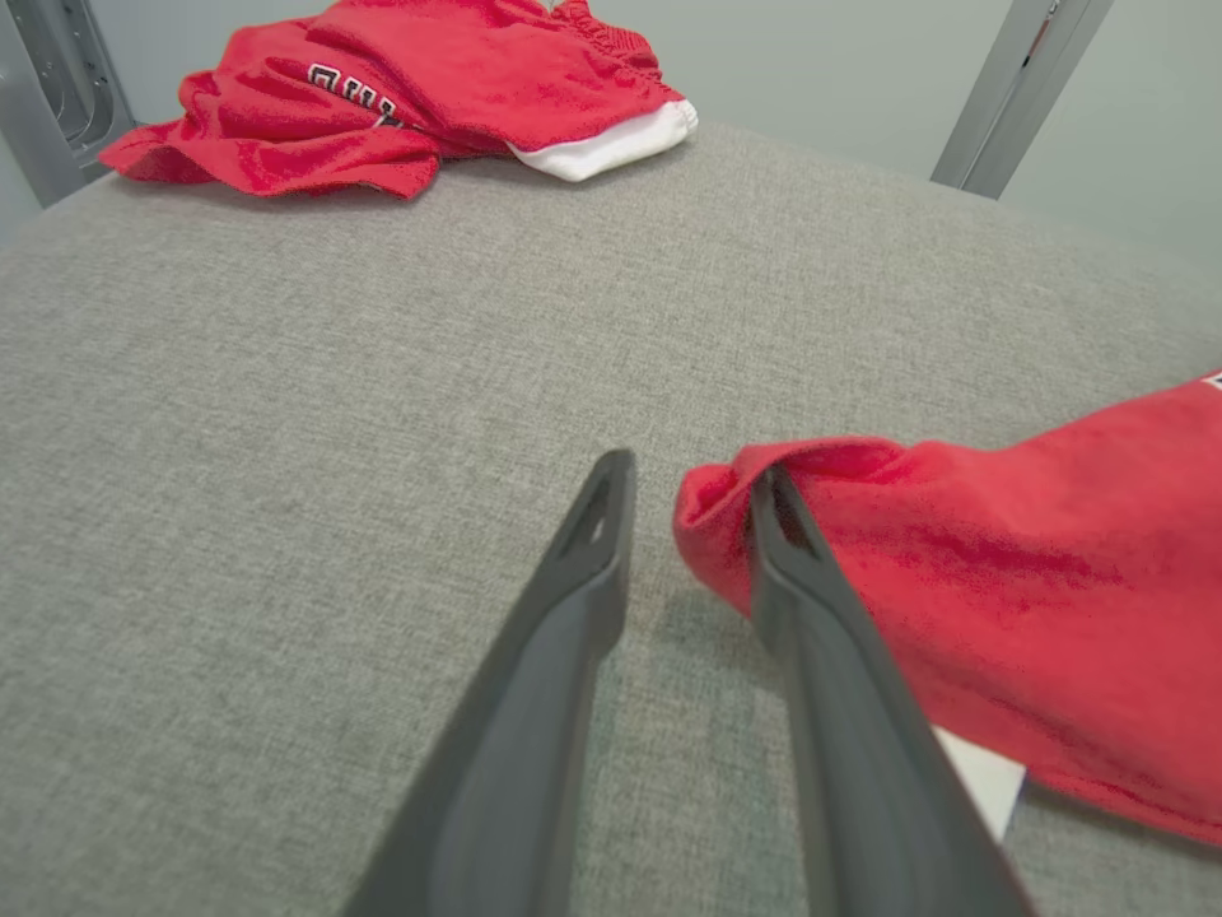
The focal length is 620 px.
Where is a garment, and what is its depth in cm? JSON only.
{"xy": [378, 87], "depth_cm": 22.3}
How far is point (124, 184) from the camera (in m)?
0.216
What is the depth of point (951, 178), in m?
0.610
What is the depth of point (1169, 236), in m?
0.595
